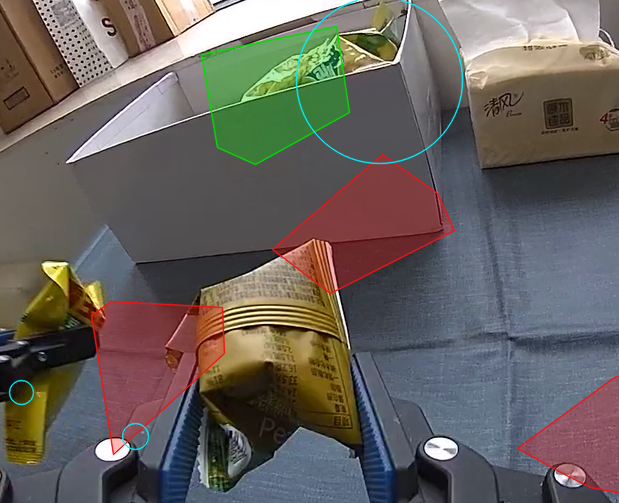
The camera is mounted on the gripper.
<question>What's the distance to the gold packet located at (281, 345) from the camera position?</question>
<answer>4.0 inches</answer>
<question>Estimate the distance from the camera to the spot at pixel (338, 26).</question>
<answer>15.7 inches</answer>
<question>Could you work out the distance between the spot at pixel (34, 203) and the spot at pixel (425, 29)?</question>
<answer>28.5 inches</answer>
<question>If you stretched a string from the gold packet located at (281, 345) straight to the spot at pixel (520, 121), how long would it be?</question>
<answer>10.7 inches</answer>
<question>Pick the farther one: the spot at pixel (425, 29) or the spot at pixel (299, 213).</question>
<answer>the spot at pixel (425, 29)</answer>
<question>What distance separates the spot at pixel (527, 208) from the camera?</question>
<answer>11.0 inches</answer>
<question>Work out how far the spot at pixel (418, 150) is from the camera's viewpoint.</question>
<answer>10.1 inches</answer>
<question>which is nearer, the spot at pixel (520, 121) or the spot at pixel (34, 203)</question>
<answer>the spot at pixel (520, 121)</answer>
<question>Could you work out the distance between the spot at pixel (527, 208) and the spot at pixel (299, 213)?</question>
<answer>6.4 inches</answer>
